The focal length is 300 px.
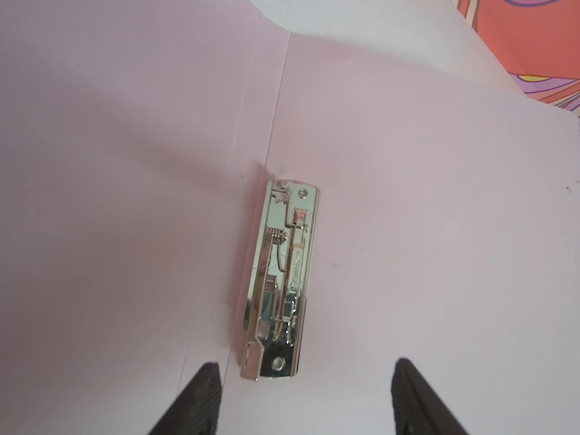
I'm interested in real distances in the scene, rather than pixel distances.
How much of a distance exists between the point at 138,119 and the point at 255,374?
13.1 centimetres

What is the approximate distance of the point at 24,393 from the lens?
11.4 cm

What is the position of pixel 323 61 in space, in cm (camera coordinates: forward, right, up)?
(22.4, 2.5, 11.0)

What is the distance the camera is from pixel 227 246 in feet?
0.535

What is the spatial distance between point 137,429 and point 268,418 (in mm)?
64

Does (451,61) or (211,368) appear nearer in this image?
(211,368)

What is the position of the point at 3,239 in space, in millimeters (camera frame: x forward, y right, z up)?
(117, -106, -7)

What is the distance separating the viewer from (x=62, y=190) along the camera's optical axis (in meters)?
0.128

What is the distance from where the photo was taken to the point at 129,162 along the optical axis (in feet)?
0.469

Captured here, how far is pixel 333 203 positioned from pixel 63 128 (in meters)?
0.148

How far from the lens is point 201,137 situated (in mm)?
164

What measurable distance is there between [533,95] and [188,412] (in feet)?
2.382

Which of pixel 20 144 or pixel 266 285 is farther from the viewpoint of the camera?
pixel 266 285

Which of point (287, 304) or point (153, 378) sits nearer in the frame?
point (153, 378)

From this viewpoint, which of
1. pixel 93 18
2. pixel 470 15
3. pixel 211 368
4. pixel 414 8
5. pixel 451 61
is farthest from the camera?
pixel 470 15

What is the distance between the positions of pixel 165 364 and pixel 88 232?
63mm

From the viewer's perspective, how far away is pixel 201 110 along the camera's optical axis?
16.5cm

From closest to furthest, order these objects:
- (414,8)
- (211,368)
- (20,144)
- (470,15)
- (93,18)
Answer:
1. (211,368)
2. (20,144)
3. (93,18)
4. (414,8)
5. (470,15)

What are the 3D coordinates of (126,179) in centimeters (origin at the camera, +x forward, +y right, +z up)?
(14.1, -7.4, 1.6)

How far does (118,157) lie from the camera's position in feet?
0.462

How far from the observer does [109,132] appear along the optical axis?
140 millimetres

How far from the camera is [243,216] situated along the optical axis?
17.0 centimetres
